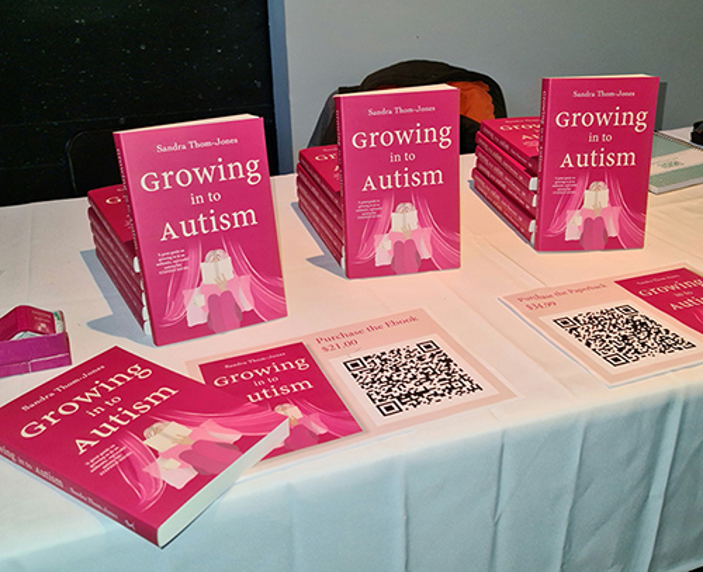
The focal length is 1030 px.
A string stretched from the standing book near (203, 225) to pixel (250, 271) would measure 8.0 cm.
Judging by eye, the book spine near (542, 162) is 128.9 cm from the camera.
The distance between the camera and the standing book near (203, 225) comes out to 113.4 cm.
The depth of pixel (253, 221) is 115.9 cm.
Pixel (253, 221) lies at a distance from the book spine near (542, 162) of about 38.0 cm.
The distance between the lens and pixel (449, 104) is 122.2 cm.
